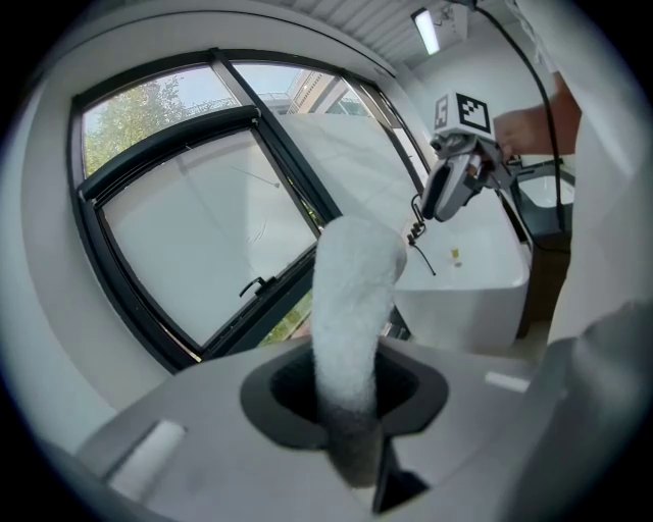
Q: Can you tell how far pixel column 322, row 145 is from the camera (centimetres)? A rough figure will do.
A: 89 centimetres.
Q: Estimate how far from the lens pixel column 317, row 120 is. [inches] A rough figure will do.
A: 35 inches.
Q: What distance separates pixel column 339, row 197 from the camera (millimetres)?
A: 904 millimetres.
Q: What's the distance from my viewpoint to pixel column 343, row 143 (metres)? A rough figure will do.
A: 1.00 metres.
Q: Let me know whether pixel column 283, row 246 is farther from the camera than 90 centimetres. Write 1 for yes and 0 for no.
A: 0
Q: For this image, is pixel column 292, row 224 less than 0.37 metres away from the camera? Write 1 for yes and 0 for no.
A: 0
